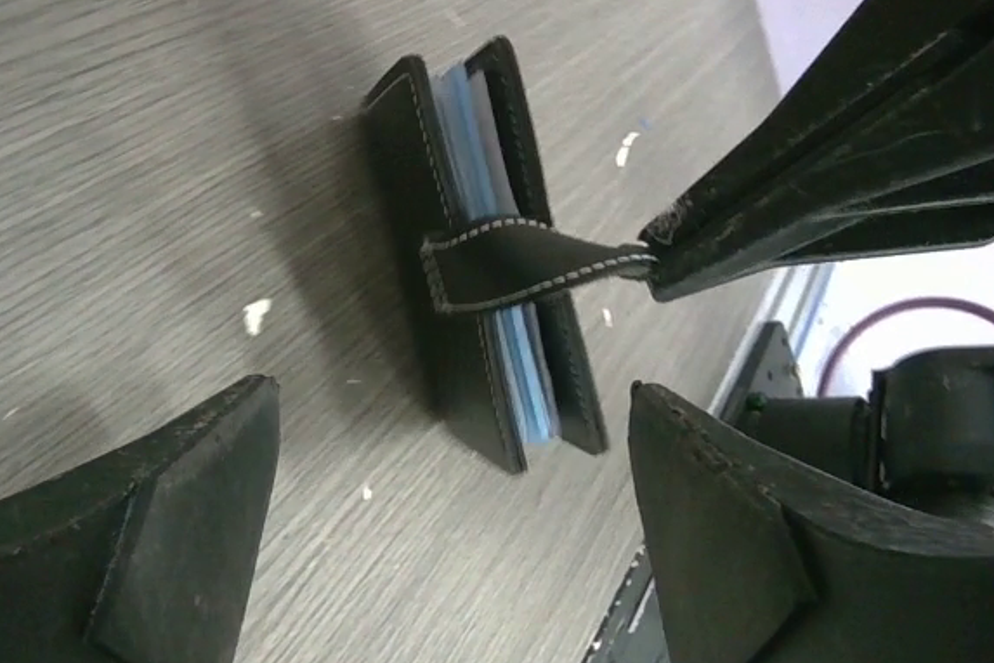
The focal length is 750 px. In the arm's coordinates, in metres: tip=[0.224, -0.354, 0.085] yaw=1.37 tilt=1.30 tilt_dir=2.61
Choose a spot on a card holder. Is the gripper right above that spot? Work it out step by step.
Card holder: at (488, 264)
Going straight down, the gripper lands at: (249, 424)
Offset right in the image: about 0.011 m
Offset up in the image: about 0.031 m
Image right, in the arm's axes = (cos(yaw), sin(yaw)) = (cos(1.37), sin(1.37)) = (0.199, 0.980)
Image up, in the arm's axes = (-sin(yaw), cos(yaw)) = (-0.980, 0.199)
Move = offset right * image right + offset up * image up = 0.011 * (0.199, 0.980) + 0.031 * (-0.980, 0.199) = (-0.028, 0.017) m
New position = tip + move = (0.224, -0.354) + (-0.028, 0.017) = (0.196, -0.337) m
Distance to move = sqrt((-0.028)^2 + 0.017^2) = 0.033 m
Lined up (within 0.02 m)? 0.033 >= 0.02, so no
